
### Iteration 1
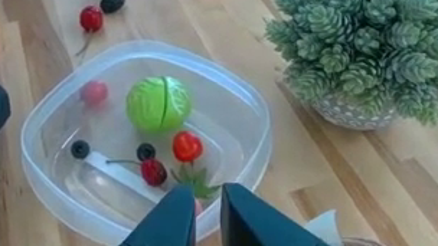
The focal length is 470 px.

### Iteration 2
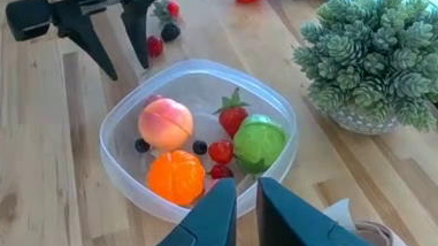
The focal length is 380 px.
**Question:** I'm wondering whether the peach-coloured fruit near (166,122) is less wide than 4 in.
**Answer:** yes

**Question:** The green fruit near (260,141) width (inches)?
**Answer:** My estimate is 1.9 in.

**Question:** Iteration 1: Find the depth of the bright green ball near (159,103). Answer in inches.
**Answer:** I'd estimate 15.1 in.

